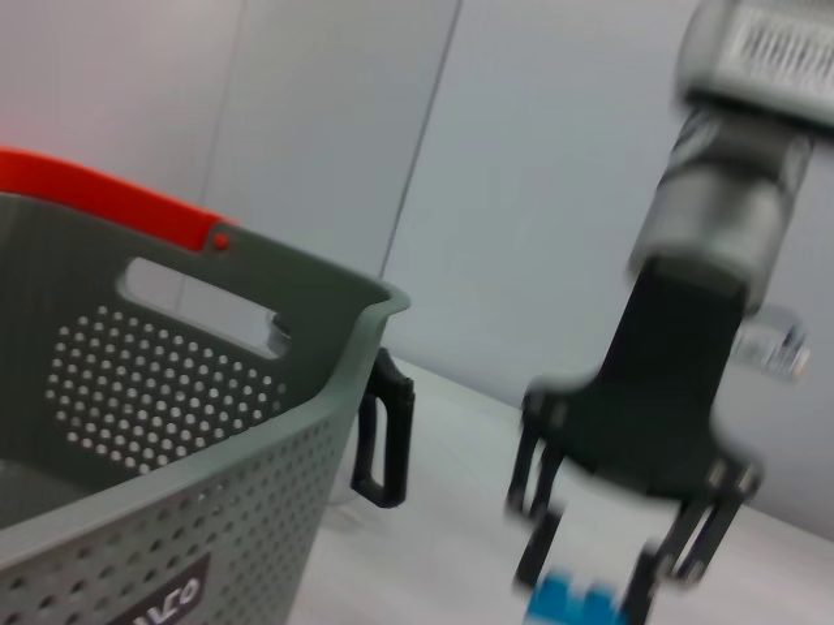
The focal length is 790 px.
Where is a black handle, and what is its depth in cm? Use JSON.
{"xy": [388, 387], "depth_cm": 53.8}
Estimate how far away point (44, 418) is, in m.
0.474
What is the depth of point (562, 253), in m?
0.924
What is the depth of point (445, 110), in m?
0.944
